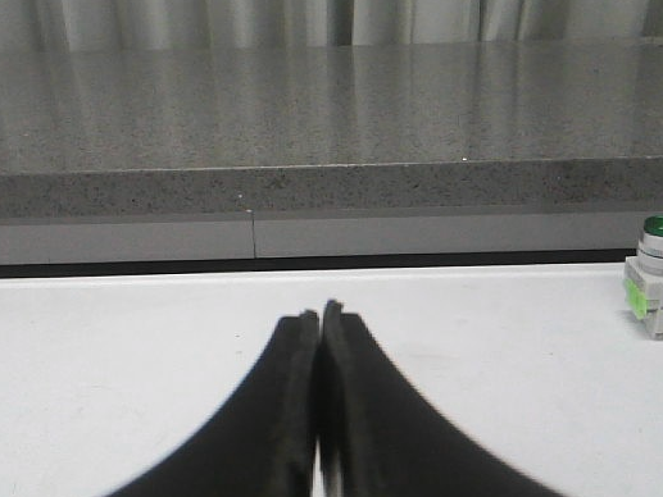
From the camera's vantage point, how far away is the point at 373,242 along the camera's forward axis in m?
0.545

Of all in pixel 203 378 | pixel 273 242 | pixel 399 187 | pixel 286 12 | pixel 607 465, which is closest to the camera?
pixel 607 465

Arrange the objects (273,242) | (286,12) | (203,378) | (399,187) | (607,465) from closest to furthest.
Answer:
(607,465), (203,378), (399,187), (273,242), (286,12)

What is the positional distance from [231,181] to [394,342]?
18.2 cm

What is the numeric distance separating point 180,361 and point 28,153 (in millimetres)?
261

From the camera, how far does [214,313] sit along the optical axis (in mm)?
487

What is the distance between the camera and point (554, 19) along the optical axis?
43.06 inches

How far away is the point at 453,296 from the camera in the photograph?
19.75 inches

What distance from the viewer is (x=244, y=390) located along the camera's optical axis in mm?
92

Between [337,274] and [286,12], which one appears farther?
[286,12]

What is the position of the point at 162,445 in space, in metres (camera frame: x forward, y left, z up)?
(0.366, 0.097, -0.112)

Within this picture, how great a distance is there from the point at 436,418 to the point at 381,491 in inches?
0.78

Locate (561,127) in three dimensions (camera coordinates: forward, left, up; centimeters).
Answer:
(57.4, -20.9, 11.1)

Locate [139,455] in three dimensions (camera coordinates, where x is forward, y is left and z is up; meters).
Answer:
(0.359, 0.108, -0.115)

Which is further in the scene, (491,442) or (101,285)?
(101,285)

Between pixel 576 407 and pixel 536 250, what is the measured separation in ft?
0.628

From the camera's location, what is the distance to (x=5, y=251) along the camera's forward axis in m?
0.540

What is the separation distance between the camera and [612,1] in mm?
1082

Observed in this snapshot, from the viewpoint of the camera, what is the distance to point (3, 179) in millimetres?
502

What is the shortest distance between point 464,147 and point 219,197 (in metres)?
0.209

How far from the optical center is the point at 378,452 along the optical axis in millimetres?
73

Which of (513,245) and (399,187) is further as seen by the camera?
(513,245)

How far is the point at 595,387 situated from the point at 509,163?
182 millimetres
